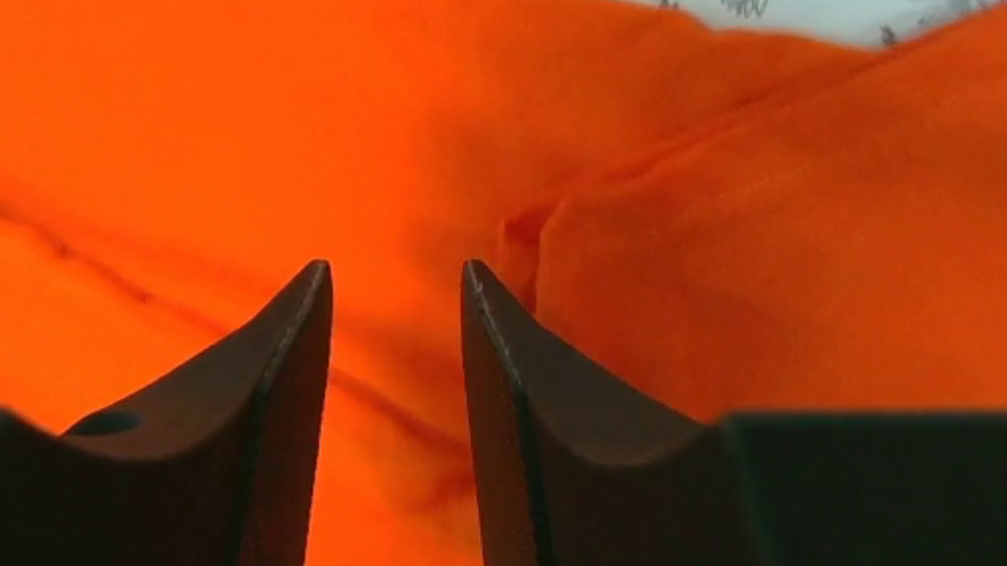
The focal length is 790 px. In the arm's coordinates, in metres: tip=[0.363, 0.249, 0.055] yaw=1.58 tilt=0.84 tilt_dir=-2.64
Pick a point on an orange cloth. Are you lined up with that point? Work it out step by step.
Orange cloth: at (70, 114)
Spot straight below the gripper: (473, 236)
Error right in the picture ≈ -0.134 m
Error up in the picture ≈ 0.023 m
Picture right, in the arm's axes = (cos(yaw), sin(yaw)) = (cos(1.58), sin(1.58)) = (-0.009, 1.000)
Picture up, in the arm's axes = (-sin(yaw), cos(yaw)) = (-1.000, -0.009)
Move = error right × picture right + error up × picture up = -0.134 × (-0.009, 1.000) + 0.023 × (-1.000, -0.009) = (-0.022, -0.134) m
New position = tip + move = (0.363, 0.249) + (-0.022, -0.134) = (0.341, 0.115) m
Distance to move = √((-0.022)² + (-0.134)²) = 0.136 m
Lined up (within 0.02 m)? 0.136 ≥ 0.02, so no
